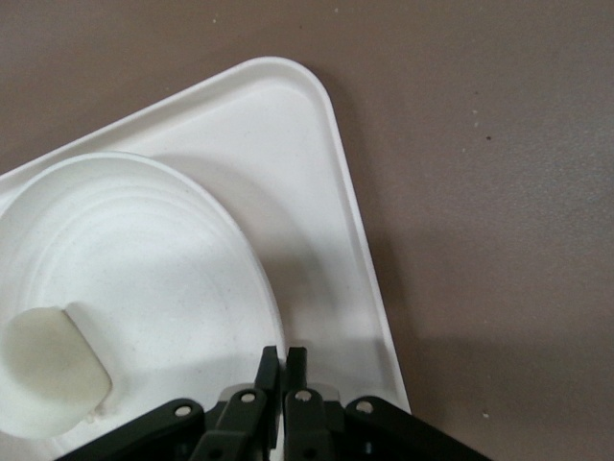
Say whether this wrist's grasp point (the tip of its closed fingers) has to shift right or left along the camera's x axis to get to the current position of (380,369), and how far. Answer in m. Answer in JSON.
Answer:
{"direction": "right", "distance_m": 0.041}

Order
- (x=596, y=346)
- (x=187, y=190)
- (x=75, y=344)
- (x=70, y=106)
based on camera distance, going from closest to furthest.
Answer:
1. (x=596, y=346)
2. (x=187, y=190)
3. (x=75, y=344)
4. (x=70, y=106)

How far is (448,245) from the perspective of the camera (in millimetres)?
152

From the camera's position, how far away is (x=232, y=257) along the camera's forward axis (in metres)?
0.17

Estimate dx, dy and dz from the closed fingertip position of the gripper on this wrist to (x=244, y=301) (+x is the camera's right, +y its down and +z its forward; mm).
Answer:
(-20, -27, 10)

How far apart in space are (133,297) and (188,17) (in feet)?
0.49

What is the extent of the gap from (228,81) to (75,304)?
0.499 ft

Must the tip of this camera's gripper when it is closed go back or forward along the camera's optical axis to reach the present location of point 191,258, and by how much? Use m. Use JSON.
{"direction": "forward", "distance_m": 0.020}

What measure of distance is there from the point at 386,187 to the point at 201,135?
9.6 centimetres

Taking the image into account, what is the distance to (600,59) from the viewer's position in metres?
0.14

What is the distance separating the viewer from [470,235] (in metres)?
0.15

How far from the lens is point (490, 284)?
147mm

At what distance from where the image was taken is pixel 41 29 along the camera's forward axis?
23.0 cm

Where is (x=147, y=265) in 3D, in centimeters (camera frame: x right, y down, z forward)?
(-8.5, 1.7, 19.3)

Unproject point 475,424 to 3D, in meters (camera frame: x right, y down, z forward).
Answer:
(0.067, 0.077, 0.148)

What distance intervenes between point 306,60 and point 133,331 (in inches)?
6.49

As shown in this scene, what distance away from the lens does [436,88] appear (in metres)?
0.15

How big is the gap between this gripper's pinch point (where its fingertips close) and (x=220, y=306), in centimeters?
4.3

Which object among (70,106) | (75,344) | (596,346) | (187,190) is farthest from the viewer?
(70,106)

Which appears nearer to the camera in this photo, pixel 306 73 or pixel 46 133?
pixel 306 73

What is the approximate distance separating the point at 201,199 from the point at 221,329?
64 mm

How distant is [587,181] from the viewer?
0.14 m

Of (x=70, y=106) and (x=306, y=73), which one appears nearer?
(x=306, y=73)

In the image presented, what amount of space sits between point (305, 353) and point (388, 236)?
60 mm

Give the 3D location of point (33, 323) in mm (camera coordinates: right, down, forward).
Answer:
(-144, 48, 192)

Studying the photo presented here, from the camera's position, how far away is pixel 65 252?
209 mm

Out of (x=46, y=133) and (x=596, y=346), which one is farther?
(x=46, y=133)
